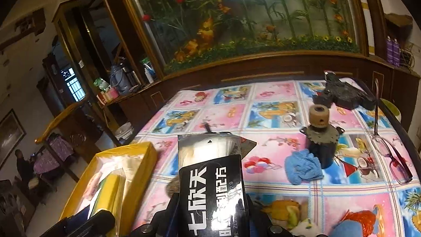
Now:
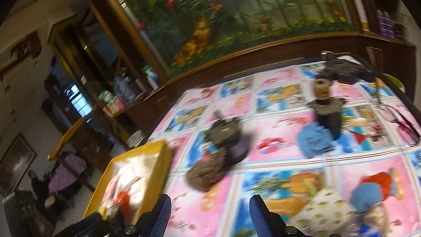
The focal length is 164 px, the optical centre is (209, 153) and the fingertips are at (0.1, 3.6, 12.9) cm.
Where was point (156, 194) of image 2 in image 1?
[136, 198]
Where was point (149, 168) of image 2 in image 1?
[131, 170]
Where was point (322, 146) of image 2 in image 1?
[310, 176]
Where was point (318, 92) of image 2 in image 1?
[315, 119]
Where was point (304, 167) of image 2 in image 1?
[288, 194]
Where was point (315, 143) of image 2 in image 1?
[303, 172]
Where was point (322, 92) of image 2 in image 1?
[319, 120]
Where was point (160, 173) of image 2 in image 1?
[142, 176]
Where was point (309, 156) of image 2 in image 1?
[295, 182]
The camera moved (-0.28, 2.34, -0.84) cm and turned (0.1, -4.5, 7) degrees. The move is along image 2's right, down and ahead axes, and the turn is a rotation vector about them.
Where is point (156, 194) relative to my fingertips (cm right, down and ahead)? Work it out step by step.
In image 1: (136, 198)
Lens distortion: too large to triangulate
Depth ~ 30.6 cm
Right of the camera ~ -10.5 cm
Down from the camera ~ 8.0 cm
Offset = (right, down, depth) - fingertips = (-10.5, 8.0, 30.6) - (0.1, 3.6, 12.9) = (-10.6, 4.4, 17.7) cm
Between the fingers? no
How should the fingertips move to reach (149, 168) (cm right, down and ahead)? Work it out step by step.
In image 1: (131, 170)
Lens distortion: too large to triangulate
Depth ~ 34.8 cm
Right of the camera ~ -13.5 cm
Down from the camera ~ 3.4 cm
Offset = (right, down, depth) - fingertips = (-13.5, 3.4, 34.8) - (0.1, 3.6, 12.9) = (-13.6, -0.2, 21.9) cm
Between the fingers? no
